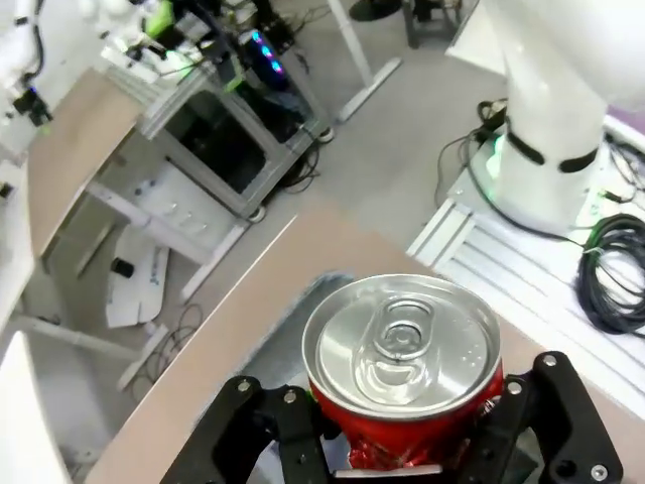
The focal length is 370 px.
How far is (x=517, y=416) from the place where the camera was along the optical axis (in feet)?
0.27

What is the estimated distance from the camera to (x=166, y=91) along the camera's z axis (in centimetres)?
108.7

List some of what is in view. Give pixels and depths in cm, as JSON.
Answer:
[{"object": "red can", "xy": [402, 362], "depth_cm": 9.6}]

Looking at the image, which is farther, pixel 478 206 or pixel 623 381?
pixel 478 206

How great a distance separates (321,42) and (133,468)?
7.185ft

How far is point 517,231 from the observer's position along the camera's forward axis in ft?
1.50

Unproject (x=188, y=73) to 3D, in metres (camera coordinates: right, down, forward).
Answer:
(-0.454, -0.592, 1.088)

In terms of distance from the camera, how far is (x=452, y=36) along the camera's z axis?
61.48 inches

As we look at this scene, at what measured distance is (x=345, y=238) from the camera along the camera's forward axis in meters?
0.41

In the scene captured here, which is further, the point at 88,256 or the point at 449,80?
the point at 88,256

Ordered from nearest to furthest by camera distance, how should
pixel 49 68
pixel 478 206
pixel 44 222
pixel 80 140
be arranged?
pixel 478 206 → pixel 44 222 → pixel 80 140 → pixel 49 68

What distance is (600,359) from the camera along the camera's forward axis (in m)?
0.35

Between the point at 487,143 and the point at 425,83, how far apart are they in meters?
1.18

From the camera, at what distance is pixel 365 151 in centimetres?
148.1

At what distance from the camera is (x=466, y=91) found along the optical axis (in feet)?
4.60

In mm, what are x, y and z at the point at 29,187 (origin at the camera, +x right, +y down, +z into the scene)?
(-1227, -254, 1165)

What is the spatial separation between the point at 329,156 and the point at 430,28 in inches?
37.47

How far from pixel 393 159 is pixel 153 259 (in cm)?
123.2
